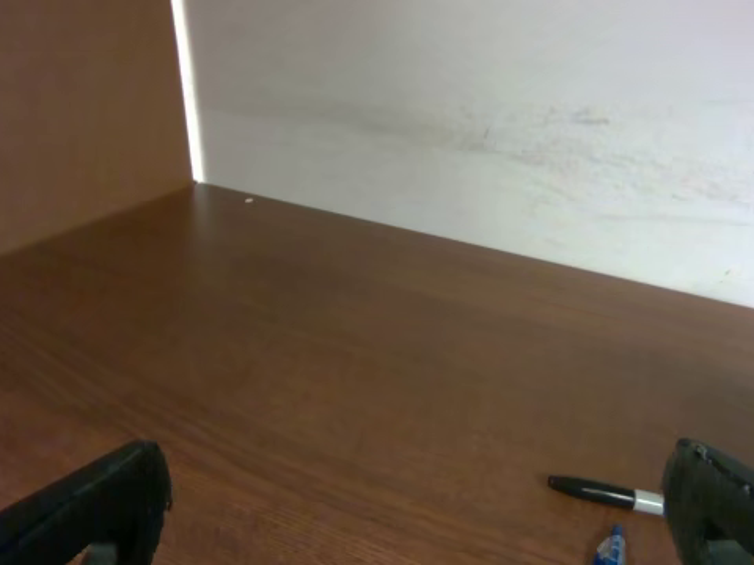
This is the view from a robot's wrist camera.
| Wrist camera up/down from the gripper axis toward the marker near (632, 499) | down |
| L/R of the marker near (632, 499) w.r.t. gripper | right |
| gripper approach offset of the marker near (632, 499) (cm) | 14.7 |
